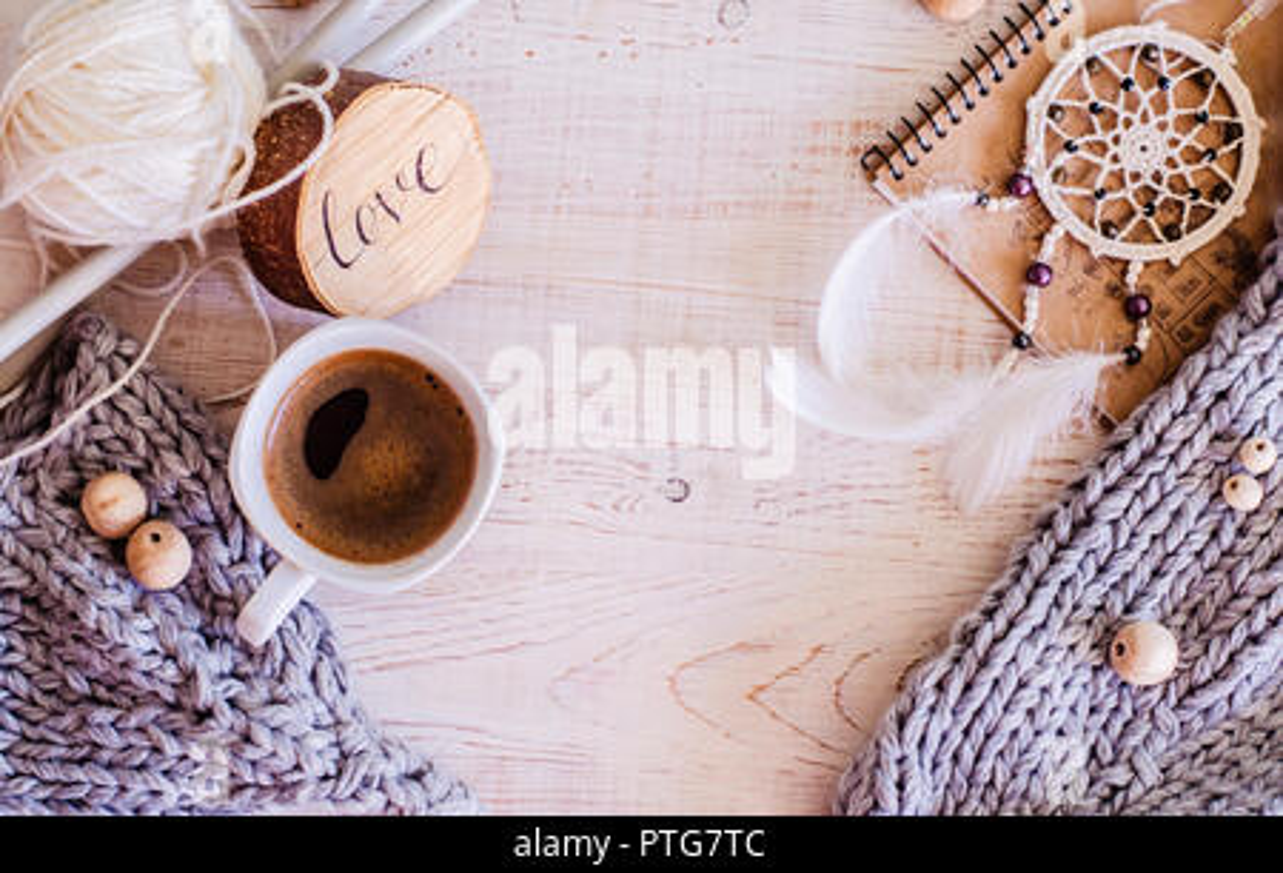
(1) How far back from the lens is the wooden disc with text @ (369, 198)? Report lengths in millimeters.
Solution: Approximately 605 mm.
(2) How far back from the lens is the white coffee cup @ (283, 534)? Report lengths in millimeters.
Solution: Approximately 606 mm.
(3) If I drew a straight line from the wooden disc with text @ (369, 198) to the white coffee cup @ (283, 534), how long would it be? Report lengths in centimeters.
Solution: roughly 10.9 cm
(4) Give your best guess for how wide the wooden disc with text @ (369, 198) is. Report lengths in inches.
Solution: 2.9 in wide.
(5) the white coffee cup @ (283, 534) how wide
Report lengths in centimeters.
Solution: Best guess: 8.1 cm.
